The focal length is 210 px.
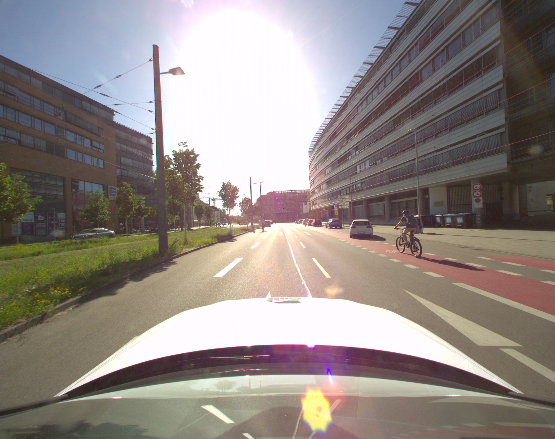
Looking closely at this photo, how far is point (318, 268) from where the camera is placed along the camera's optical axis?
21.3ft

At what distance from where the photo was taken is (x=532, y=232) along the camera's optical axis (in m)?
12.8

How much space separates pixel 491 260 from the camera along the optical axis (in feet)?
23.0

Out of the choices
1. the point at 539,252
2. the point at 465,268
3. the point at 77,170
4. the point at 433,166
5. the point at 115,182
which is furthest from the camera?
the point at 115,182

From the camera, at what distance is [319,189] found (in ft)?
196

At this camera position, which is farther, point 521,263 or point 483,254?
point 483,254

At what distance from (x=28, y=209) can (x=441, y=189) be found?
1824 inches

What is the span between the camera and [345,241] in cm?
1351

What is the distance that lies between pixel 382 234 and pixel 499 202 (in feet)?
48.7

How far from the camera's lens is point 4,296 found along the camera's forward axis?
4526mm

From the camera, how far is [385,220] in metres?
30.9

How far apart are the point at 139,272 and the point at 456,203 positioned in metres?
28.9

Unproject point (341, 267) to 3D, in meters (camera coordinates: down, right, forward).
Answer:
(1.53, 1.89, 6.54)

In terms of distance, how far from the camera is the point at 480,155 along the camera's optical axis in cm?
1724

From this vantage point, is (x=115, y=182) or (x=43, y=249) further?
(x=115, y=182)

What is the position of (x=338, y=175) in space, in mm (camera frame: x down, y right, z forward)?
(-9192, 12393, 45063)

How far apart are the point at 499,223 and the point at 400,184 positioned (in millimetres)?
9810

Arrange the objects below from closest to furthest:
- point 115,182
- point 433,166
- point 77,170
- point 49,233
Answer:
point 433,166, point 49,233, point 77,170, point 115,182

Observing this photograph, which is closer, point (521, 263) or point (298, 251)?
point (521, 263)

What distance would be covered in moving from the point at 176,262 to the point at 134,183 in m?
58.4

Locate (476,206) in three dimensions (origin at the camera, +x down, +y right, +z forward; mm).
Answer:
(-1008, 16875, 18004)

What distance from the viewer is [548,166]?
14.8m

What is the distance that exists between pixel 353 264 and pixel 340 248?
12.8ft
